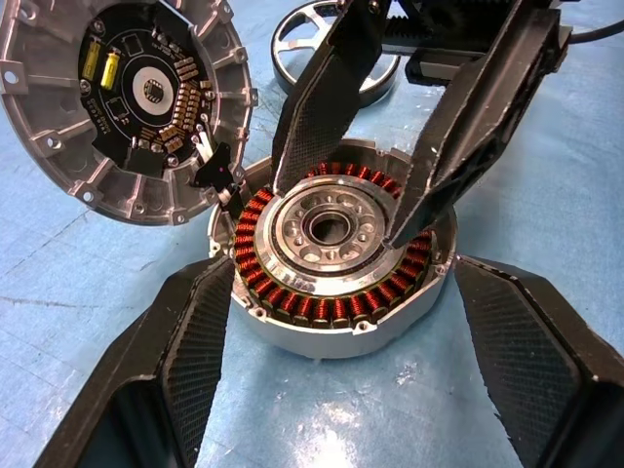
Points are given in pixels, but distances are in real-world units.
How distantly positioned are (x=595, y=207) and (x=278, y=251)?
5.95 inches

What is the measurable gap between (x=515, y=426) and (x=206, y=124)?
0.135 meters

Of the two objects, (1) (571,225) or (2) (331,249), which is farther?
(1) (571,225)

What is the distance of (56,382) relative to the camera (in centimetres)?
14.9

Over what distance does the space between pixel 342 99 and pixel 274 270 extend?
0.064 meters

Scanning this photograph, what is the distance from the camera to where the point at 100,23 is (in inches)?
4.35

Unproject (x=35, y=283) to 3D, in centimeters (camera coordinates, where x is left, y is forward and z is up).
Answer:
(12.8, 17.8, -2.1)

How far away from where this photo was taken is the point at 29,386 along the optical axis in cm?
14.8

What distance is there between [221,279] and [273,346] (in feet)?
0.215

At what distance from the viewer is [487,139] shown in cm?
8.8

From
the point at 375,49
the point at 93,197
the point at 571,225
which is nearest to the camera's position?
the point at 93,197

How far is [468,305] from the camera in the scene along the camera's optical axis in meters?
0.106

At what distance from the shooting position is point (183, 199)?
0.141 metres

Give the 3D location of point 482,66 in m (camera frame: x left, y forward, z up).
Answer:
(-0.041, 0.092, 0.041)

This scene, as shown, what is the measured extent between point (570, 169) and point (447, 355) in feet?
0.411

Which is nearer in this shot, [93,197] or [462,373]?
[93,197]

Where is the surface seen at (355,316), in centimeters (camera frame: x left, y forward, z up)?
(-1.5, 12.7, -2.6)

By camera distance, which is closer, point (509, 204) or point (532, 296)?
point (532, 296)

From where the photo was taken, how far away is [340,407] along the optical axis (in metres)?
0.134

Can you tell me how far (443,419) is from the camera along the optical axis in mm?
130

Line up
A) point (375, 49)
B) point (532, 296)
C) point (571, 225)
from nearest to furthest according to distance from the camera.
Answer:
point (532, 296)
point (375, 49)
point (571, 225)

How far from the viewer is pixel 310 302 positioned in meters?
0.132
